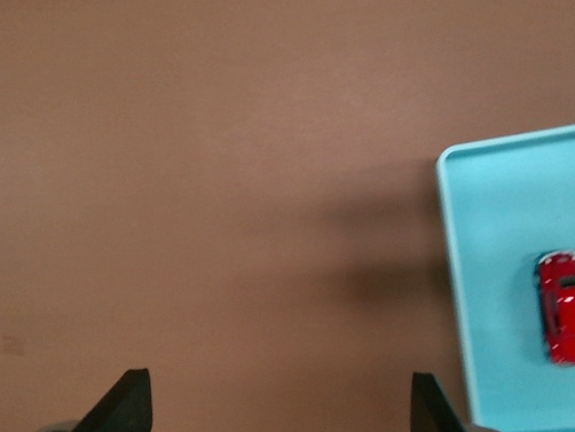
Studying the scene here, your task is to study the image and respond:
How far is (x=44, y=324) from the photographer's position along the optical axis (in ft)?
1.779

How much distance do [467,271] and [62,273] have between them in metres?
0.452

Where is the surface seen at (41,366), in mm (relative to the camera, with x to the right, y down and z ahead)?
(-298, 183, 551)

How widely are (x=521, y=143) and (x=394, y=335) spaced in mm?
229

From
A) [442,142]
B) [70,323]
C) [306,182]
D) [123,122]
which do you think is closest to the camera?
[442,142]

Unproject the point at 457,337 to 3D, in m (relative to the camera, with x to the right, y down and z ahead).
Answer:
(0.176, 0.126, 0.446)

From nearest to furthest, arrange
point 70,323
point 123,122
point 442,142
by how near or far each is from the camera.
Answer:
1. point 442,142
2. point 123,122
3. point 70,323

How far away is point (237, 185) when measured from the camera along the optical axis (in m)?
0.470

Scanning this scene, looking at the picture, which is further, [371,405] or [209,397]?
[209,397]

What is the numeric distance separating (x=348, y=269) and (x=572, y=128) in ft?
0.806

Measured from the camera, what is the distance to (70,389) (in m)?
0.548

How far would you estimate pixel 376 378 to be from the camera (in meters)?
0.470

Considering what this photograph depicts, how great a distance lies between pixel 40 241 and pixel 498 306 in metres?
0.511

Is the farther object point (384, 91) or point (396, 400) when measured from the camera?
point (396, 400)

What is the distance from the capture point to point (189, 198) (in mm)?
483

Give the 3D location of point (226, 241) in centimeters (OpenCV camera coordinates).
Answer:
(-6.5, 2.7, 48.2)

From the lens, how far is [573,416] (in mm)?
433

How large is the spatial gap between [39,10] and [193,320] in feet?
1.217

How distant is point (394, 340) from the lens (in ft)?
1.509

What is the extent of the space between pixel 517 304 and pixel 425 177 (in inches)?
6.27

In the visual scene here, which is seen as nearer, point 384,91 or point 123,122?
point 384,91

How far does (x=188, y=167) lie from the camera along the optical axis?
0.479 meters

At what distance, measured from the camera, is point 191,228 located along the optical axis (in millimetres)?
487
